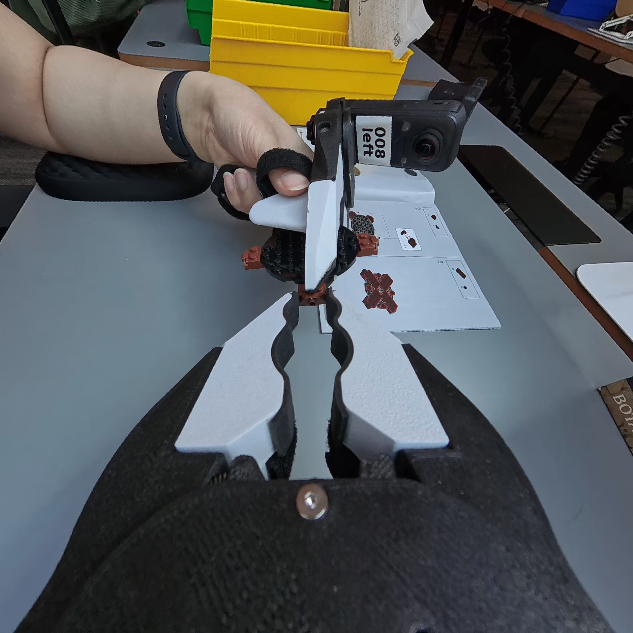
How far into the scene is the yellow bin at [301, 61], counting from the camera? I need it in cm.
About 36.8 cm.

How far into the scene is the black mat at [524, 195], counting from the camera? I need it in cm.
About 39.9 cm.

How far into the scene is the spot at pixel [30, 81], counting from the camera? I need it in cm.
About 23.7 cm.

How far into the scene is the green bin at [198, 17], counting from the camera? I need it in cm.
About 53.9 cm.

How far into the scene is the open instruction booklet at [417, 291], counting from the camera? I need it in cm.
About 27.4 cm.

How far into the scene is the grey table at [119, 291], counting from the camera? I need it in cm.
About 23.7 cm.

